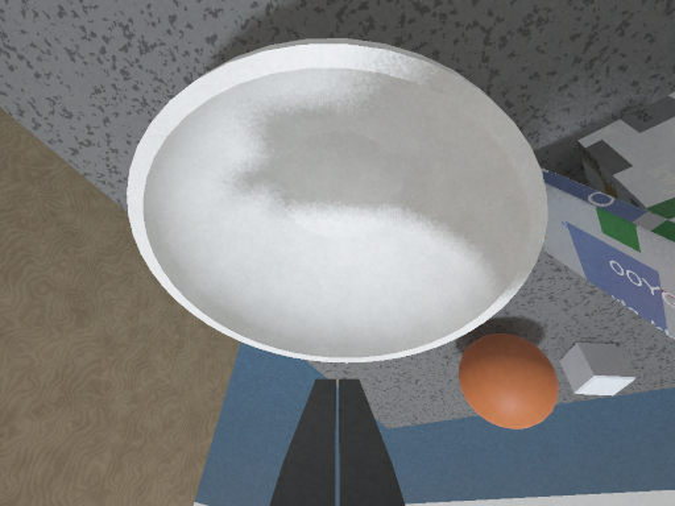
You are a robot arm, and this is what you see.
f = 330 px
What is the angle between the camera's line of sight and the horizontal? 46°
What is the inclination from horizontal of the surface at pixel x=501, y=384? 61°
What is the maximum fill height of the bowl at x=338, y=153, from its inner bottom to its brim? 0.05 m
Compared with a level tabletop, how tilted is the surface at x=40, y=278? 90°
